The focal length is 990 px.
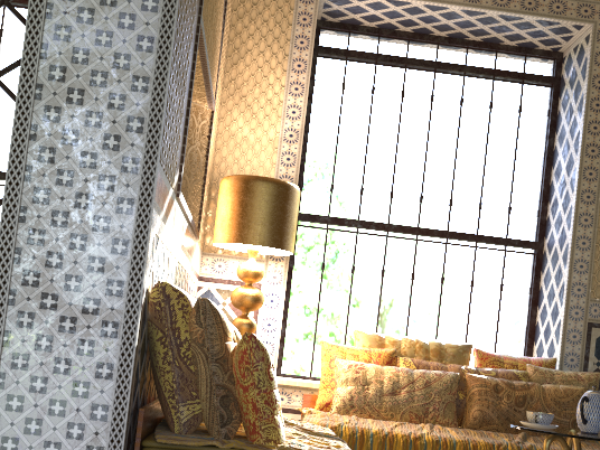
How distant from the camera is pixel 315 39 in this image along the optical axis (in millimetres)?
11082

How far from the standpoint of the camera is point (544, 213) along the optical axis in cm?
1098

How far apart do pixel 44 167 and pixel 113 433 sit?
131 centimetres

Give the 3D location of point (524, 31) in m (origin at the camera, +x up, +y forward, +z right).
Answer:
(2.04, 10.73, 2.39)

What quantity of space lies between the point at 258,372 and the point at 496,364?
490 centimetres

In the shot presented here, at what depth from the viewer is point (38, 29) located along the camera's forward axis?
15.9 feet

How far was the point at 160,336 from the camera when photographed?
17.5ft

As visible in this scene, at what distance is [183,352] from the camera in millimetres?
5340

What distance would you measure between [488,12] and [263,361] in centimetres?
621

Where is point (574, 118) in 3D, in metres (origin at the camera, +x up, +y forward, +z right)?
(1.11, 10.45, 2.87)

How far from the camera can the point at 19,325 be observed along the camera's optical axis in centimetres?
468

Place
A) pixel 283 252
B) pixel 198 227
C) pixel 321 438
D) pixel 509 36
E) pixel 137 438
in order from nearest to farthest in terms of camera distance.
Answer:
pixel 137 438 → pixel 321 438 → pixel 198 227 → pixel 283 252 → pixel 509 36

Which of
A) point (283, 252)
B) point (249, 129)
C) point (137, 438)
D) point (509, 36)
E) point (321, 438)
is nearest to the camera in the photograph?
point (137, 438)

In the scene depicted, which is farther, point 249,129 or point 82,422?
point 249,129

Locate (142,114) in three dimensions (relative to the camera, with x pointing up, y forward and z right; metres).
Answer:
(0.53, 4.84, -0.76)

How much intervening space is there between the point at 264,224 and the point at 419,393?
2081 millimetres

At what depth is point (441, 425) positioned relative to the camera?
8933 millimetres

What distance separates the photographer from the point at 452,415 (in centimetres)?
893

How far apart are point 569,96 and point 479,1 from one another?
4.87 ft

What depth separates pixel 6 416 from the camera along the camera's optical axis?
15.2 ft

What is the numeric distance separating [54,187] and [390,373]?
4928 mm

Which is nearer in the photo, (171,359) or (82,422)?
(82,422)

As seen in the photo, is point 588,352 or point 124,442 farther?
point 588,352
